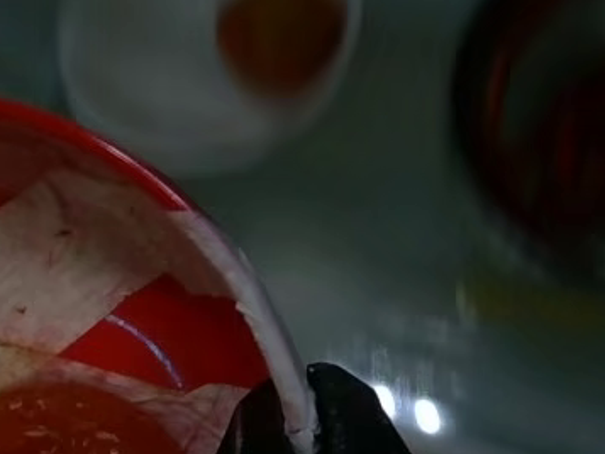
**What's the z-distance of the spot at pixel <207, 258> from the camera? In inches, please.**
About 3.8 in.

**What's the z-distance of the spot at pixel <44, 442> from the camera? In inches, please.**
About 4.7 in.

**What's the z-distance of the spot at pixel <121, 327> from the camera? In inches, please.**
About 5.1 in.

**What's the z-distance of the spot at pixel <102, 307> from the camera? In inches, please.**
About 5.1 in.

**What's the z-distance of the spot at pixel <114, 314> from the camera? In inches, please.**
About 5.1 in.

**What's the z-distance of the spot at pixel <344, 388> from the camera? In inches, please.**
About 3.4 in.

